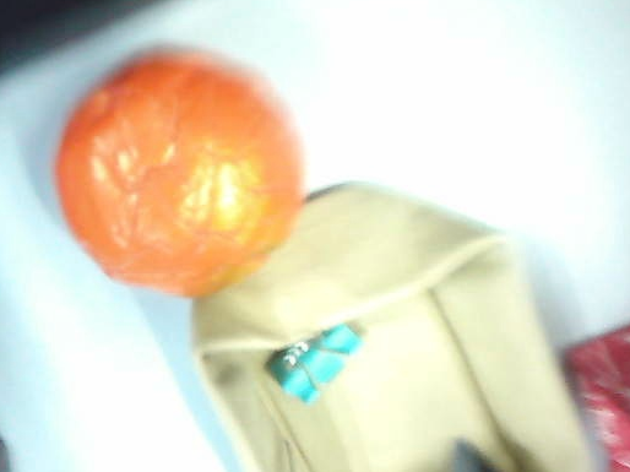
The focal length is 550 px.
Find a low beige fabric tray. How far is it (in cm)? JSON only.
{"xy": [394, 298], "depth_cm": 19.0}
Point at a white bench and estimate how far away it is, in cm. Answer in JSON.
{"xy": [467, 42], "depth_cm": 21.2}
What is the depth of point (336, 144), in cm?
21.2
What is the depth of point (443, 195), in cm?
21.9
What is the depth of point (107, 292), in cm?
21.0
